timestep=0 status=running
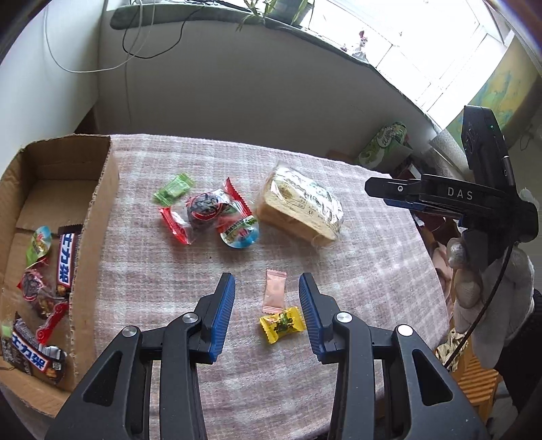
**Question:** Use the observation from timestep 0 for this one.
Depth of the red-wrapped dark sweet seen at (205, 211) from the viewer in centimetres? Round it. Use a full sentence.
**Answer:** In camera coordinates, the red-wrapped dark sweet seen at (205, 211) has a depth of 19cm.

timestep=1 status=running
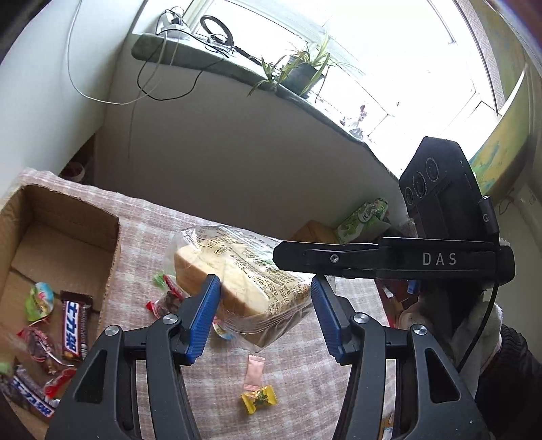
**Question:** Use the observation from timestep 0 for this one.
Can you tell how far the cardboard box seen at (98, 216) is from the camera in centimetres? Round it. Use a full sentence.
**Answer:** The distance between the lens and the cardboard box seen at (98, 216) is 14cm.

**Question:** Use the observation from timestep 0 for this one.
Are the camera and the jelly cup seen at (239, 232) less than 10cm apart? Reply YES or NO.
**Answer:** NO

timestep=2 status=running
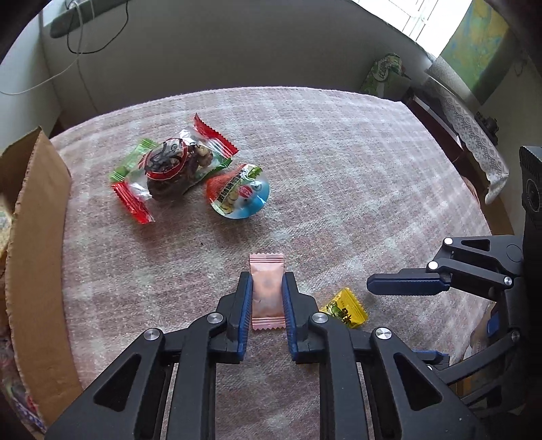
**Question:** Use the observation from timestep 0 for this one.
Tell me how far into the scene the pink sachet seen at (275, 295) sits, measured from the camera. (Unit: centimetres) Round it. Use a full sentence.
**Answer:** The distance from the camera to the pink sachet seen at (275, 295) is 21cm.

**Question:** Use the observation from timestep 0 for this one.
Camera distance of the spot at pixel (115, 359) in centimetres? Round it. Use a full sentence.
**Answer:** Relative to the camera, the spot at pixel (115, 359) sits at a depth of 5cm.

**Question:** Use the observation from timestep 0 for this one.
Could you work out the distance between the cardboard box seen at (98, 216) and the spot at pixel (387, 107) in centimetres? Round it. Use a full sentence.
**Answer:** Going straight from the cardboard box seen at (98, 216) to the spot at pixel (387, 107) covers 98cm.

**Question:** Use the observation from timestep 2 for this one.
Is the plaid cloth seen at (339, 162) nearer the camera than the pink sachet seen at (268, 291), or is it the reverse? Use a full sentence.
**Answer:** From the camera's viewpoint, the closer of the plaid cloth seen at (339, 162) and the pink sachet seen at (268, 291) is the pink sachet.

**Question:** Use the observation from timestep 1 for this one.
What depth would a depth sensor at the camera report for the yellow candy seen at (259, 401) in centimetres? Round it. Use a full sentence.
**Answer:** The scene depth at the yellow candy seen at (259, 401) is 18cm.

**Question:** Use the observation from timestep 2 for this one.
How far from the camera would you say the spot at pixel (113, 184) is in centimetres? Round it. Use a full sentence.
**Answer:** The camera is separated from the spot at pixel (113, 184) by 12cm.

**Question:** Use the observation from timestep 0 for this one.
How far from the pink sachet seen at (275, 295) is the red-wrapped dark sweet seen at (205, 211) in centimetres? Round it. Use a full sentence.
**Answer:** In the real scene, the red-wrapped dark sweet seen at (205, 211) and the pink sachet seen at (275, 295) are separated by 11cm, point to point.

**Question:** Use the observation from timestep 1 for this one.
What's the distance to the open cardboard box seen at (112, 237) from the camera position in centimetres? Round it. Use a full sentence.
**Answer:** Relative to the camera, the open cardboard box seen at (112, 237) sits at a depth of 19cm.

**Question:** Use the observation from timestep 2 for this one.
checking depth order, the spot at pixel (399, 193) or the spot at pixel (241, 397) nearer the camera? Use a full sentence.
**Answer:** Of the spot at pixel (399, 193) and the spot at pixel (241, 397), the one in front from the camera's view is the spot at pixel (241, 397).

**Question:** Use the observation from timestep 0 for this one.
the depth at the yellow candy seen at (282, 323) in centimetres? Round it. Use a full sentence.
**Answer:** From where the picture was taken, the yellow candy seen at (282, 323) is about 19cm away.

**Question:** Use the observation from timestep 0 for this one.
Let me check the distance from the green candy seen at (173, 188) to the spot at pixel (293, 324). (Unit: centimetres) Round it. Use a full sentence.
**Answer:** The green candy seen at (173, 188) and the spot at pixel (293, 324) are 20cm apart.

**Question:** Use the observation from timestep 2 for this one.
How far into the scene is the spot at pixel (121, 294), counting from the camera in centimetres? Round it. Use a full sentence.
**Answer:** The picture puts the spot at pixel (121, 294) at a depth of 10cm.

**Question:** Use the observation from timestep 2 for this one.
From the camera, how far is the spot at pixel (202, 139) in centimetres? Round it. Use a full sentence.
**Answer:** The range from the camera to the spot at pixel (202, 139) is 13cm.

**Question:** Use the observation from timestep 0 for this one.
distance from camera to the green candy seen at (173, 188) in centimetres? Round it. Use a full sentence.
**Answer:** Judging by eye, the green candy seen at (173, 188) is 22cm from the camera.

